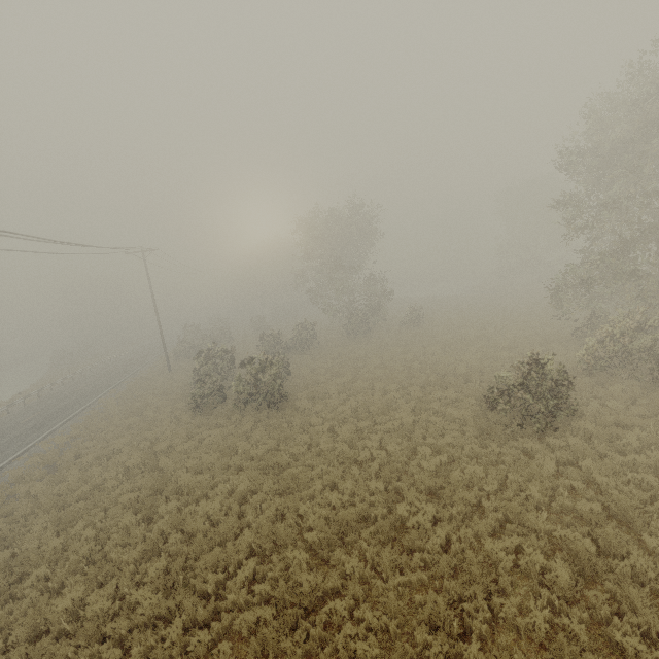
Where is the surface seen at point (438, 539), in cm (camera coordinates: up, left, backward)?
(-519, -269, -816)

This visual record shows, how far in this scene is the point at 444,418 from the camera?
1402 centimetres

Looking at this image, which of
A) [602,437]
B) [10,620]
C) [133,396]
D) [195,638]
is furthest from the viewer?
[133,396]

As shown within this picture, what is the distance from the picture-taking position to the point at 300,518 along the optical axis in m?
10.2

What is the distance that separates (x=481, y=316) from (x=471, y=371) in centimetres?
1451

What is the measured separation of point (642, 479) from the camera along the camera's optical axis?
930cm

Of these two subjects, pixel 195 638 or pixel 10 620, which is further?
pixel 10 620

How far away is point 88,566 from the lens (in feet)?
31.8

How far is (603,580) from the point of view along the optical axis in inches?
270

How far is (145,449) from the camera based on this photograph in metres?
16.7

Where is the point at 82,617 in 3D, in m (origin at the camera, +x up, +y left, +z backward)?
(-7.09, 6.08, -8.12)

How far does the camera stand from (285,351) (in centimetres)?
2989

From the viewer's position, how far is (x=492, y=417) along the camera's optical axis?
43.7 ft

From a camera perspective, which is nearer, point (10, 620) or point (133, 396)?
point (10, 620)

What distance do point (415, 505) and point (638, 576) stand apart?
4.79 metres

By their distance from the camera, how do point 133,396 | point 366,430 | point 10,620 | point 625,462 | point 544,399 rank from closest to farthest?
point 10,620 → point 625,462 → point 544,399 → point 366,430 → point 133,396

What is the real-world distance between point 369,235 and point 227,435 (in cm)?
2477

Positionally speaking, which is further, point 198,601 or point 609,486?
point 609,486

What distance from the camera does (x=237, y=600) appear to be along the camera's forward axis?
7.66 meters

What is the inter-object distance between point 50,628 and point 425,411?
13601 millimetres

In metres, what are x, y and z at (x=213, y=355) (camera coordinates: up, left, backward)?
(-1.89, 8.33, -23.69)
